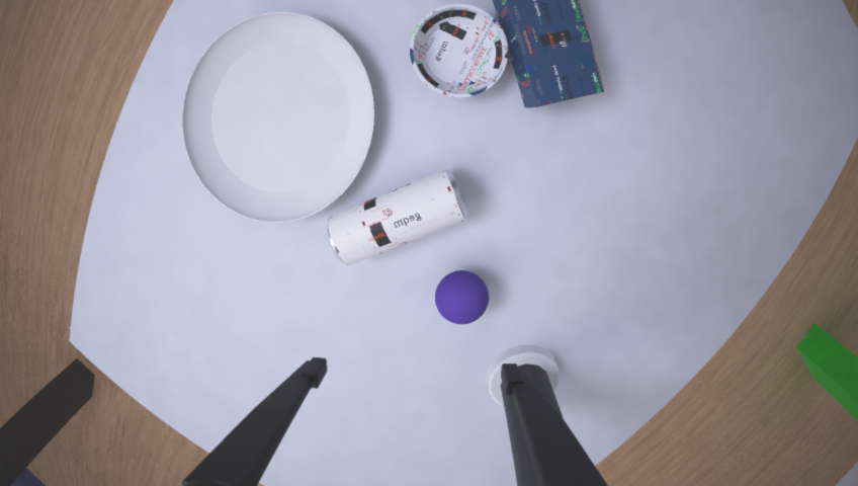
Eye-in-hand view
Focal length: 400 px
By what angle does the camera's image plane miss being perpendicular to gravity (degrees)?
Approximately 19 deg.
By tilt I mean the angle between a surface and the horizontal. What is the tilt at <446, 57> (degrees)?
Approximately 0 deg.
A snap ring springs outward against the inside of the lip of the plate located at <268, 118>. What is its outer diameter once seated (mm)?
Approximately 217 millimetres.
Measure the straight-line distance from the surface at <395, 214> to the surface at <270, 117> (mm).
Approximately 173 millimetres.
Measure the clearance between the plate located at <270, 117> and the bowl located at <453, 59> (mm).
Approximately 44 millimetres.
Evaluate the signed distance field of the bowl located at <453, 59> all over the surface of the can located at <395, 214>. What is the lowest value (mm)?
Approximately 68 millimetres.
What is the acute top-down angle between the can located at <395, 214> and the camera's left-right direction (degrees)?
Approximately 23 deg.
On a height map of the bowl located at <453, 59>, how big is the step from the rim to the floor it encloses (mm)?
Approximately 23 millimetres.
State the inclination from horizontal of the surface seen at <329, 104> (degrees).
Approximately 0 deg.
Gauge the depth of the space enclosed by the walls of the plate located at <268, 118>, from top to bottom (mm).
Approximately 20 millimetres.
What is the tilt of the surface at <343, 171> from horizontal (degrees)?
Approximately 31 deg.
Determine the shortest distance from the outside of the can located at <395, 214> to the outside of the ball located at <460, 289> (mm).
Approximately 49 millimetres.
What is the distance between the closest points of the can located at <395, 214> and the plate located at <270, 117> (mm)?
Approximately 11 millimetres.
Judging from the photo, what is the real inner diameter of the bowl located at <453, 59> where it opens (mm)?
Approximately 84 millimetres.
